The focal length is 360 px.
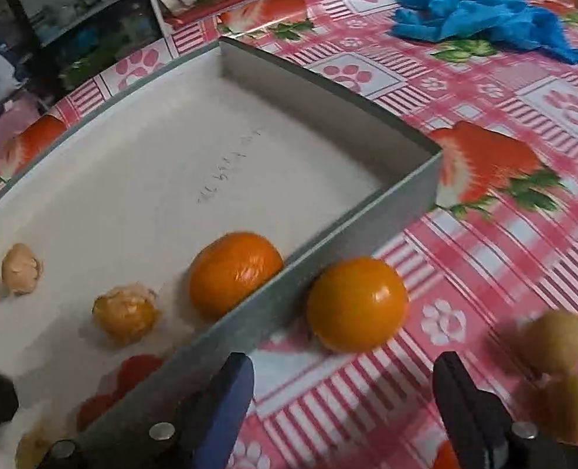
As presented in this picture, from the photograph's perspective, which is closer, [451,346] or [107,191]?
[451,346]

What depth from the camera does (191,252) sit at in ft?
0.561

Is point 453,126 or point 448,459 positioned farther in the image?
point 453,126

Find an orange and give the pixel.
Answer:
(356, 305)

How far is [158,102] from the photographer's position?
25.6 centimetres

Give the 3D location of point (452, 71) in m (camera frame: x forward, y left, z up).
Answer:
(0.231, -0.118, 0.126)

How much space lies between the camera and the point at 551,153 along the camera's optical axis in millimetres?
168

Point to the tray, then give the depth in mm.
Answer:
[291, 272], 119 mm

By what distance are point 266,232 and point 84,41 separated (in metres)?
1.459

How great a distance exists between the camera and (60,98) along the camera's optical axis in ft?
3.836

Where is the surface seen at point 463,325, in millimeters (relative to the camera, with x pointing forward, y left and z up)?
(125, -68, -35)

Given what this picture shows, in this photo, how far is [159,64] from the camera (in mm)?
276

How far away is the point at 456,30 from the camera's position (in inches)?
9.69

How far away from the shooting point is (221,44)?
0.252 metres

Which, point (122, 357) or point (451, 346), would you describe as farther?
point (122, 357)

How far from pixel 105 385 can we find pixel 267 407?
0.079 metres

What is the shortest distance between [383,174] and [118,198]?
0.521 feet

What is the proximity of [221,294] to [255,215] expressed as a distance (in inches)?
2.46

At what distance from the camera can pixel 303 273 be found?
0.407 ft
